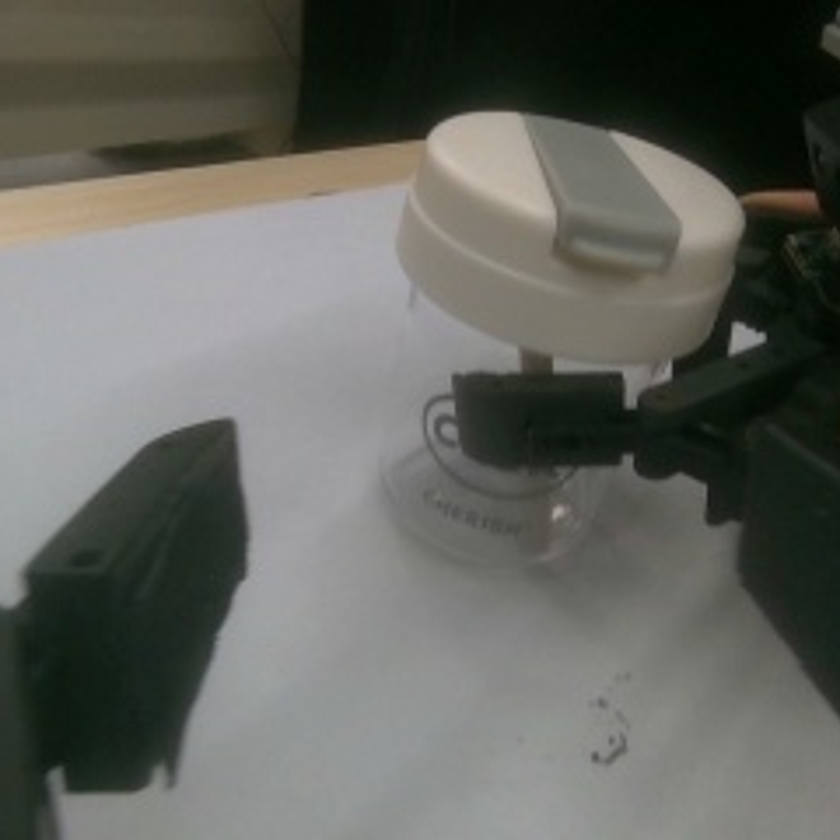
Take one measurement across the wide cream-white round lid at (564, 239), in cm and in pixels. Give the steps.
True size ≈ 7.5 cm
Endpoints: (407, 200), (729, 280)
Size in pixels = √((729 - 407)² + (280 - 200)²) = 332 px
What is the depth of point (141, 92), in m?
1.480
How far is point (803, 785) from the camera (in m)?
0.193
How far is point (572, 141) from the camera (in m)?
0.190
